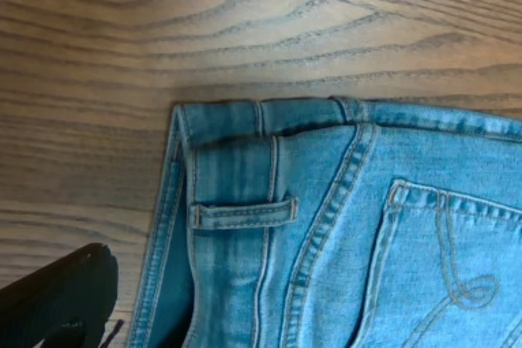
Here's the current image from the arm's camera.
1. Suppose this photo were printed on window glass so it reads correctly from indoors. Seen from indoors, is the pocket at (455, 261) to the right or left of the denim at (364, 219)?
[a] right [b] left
a
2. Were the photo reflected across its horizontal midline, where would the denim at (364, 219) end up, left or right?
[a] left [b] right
b
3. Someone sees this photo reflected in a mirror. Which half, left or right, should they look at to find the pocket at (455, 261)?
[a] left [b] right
a
